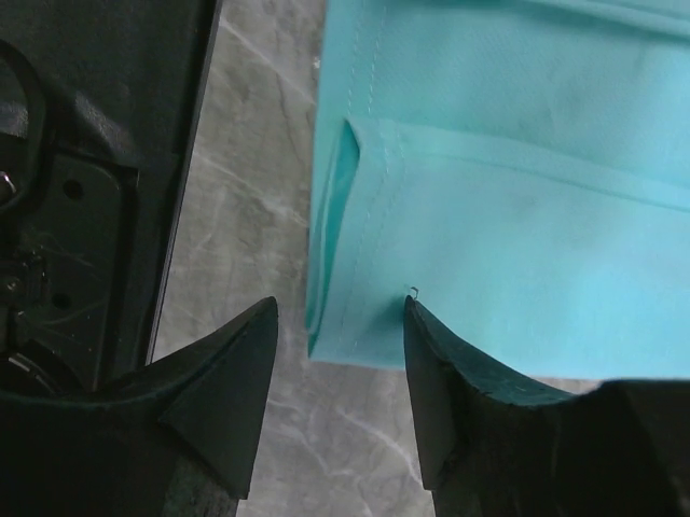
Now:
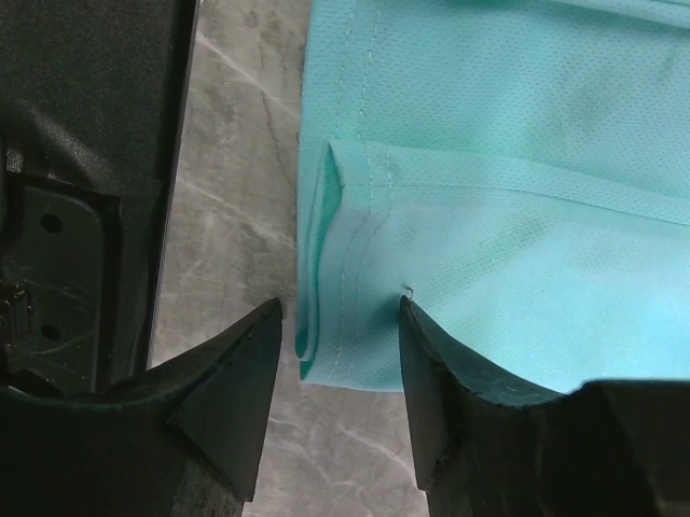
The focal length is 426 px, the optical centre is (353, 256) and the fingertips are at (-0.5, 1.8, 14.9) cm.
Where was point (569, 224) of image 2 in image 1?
[559, 203]
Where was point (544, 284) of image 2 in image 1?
[539, 263]
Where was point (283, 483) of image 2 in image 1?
[280, 472]
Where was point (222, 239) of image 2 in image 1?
[232, 213]
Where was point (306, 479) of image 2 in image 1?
[304, 468]
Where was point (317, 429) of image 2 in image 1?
[316, 412]
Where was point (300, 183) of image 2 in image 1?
[315, 160]
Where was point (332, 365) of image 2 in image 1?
[337, 342]
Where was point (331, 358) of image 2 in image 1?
[336, 335]
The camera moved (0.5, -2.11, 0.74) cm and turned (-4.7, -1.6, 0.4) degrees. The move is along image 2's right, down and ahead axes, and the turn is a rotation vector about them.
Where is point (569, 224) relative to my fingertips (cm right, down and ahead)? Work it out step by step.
Match in image 1: (559, 203)
Lens distortion: small
Corrected for the turn = (559, 203) rotated by (4.7, 1.6, -0.4) degrees = (576, 165)
Disparity in y = 165 - 224 = -59 px
Pixels from centre = 165 - 256 = -91 px
Depth = (focal length * move down - pixels from centre * move ahead) / disparity = (426 * (-2.11) - (-91) * 0.74) / (-59) = (-898.86 - (-67.34)) / (-59) = -831.52 / (-59) = 14.1 cm
Right of the camera = (x - centre x) * depth / focal length = (569 - 353) * 14.1 / 426 = 7.1 cm
Down from the camera = (y - centre y) * depth / focal length = (224 - 256) * 14.1 / 426 = -1.1 cm
Offset = (right, down, depth) - fingertips = (7.1, -1.1, 14.1) - (-0.5, 1.8, 14.9) = (7.6, -2.9, -0.8) cm
Would the fingertips close on that exact spot? no
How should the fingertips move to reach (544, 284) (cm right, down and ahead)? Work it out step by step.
Match in image 1: (539, 263)
Lens distortion: small
Corrected for the turn = (539, 263) rotated by (4.7, 1.6, -0.4) degrees = (554, 227)
Disparity in y = 227 - 284 = -57 px
Pixels from centre = 227 - 256 = -29 px
Depth = (focal length * move down - pixels from centre * move ahead) / disparity = (426 * (-2.11) - (-29) * 0.74) / (-57) = (-898.86 - (-21.46)) / (-57) = -877.4 / (-57) = 15.4 cm
Right of the camera = (x - centre x) * depth / focal length = (544 - 353) * 15.4 / 426 = 6.9 cm
Down from the camera = (y - centre y) * depth / focal length = (284 - 256) * 15.4 / 426 = 1.0 cm
Offset = (right, down, depth) - fingertips = (6.9, 1.0, 15.4) - (-0.5, 1.8, 14.9) = (7.4, -0.8, 0.5) cm
Would the fingertips close on that exact spot? no
